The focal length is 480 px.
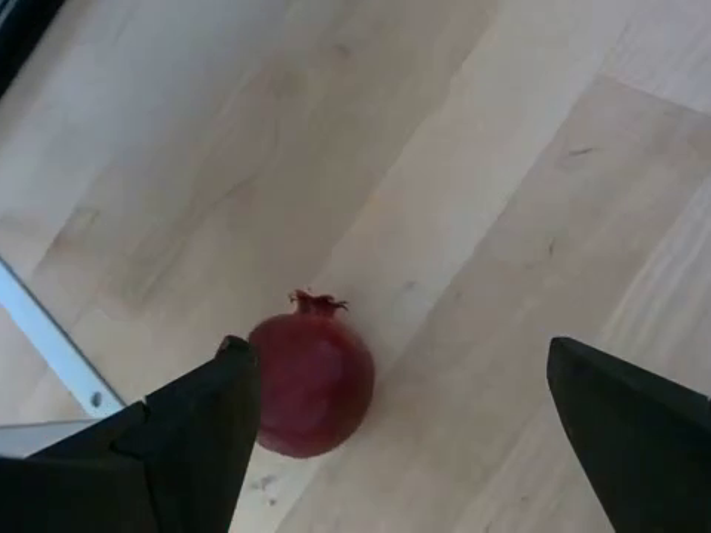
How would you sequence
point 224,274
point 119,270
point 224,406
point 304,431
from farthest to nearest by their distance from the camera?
point 119,270 → point 224,274 → point 304,431 → point 224,406

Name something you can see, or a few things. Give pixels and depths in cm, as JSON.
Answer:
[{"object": "bench", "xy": [578, 222], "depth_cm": 16.0}]

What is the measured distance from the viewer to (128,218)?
9.33 inches

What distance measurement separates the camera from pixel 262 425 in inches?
5.58

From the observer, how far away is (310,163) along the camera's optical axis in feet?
0.67

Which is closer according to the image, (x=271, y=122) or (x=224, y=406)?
(x=224, y=406)

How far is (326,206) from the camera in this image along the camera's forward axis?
19.7cm

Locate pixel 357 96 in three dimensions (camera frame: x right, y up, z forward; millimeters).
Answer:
(1, 72, 204)

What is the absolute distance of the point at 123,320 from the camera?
224 millimetres

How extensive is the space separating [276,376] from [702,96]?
0.16 metres

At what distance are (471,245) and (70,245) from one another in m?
0.20

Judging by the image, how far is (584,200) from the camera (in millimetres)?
161

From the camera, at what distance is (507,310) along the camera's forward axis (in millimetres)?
162

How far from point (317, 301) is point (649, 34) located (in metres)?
0.15

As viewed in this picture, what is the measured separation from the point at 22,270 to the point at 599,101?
286 mm

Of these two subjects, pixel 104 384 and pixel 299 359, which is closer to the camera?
pixel 299 359

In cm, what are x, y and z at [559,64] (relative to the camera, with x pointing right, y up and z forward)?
(7.5, 7.4, 17.5)

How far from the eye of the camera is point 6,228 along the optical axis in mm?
271
